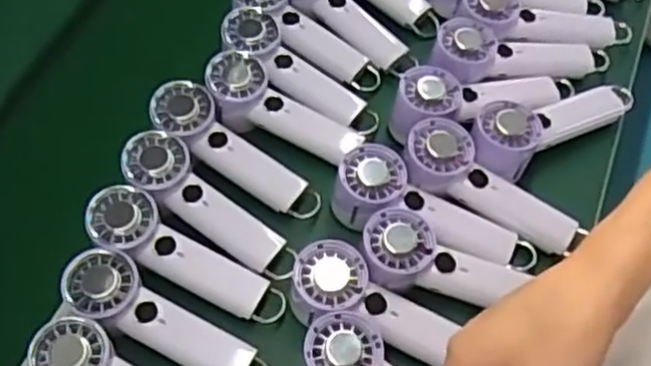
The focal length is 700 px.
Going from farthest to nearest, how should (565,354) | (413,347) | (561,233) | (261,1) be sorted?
1. (261,1)
2. (561,233)
3. (413,347)
4. (565,354)

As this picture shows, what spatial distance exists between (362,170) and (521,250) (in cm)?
16.3

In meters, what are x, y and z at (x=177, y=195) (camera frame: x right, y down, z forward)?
(-0.138, 0.012, 0.659)

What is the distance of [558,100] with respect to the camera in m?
0.753

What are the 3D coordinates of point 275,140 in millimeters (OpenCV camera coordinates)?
(-51, -44, 718)

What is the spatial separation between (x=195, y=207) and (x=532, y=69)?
0.386 m

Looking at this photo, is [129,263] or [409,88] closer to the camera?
[129,263]

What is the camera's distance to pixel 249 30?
0.744 m

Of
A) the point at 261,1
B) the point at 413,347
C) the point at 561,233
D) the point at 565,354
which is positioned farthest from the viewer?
the point at 261,1

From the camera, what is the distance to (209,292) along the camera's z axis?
630 millimetres

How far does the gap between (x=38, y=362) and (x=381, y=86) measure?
44.1 cm

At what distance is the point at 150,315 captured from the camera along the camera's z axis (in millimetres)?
602

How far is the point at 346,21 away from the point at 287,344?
37.2 cm

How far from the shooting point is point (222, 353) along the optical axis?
0.602 m

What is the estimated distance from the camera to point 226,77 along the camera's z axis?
0.701 meters

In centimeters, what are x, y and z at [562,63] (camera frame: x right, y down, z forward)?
(25.8, -13.0, 77.0)

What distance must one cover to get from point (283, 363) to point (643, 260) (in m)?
0.350

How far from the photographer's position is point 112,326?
0.593 m

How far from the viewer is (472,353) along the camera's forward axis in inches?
14.67

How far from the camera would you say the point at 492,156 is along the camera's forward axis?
0.682 meters

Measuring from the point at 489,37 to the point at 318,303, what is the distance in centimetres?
35.1

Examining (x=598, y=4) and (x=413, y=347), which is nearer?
(x=413, y=347)

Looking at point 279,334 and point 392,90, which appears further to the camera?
point 392,90
